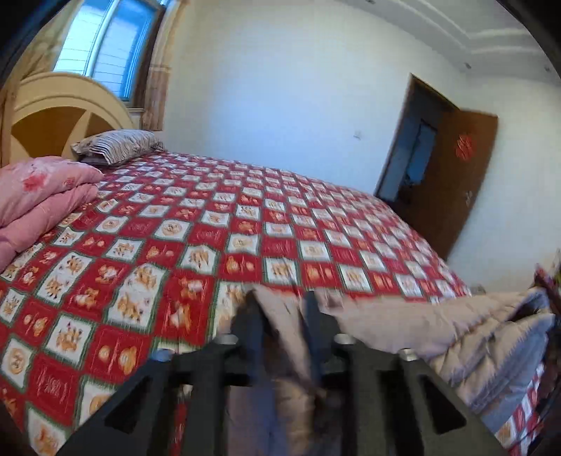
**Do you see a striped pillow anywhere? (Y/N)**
Y

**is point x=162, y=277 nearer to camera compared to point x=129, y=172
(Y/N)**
Y

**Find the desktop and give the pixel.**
No desktop in view, so I can't say.

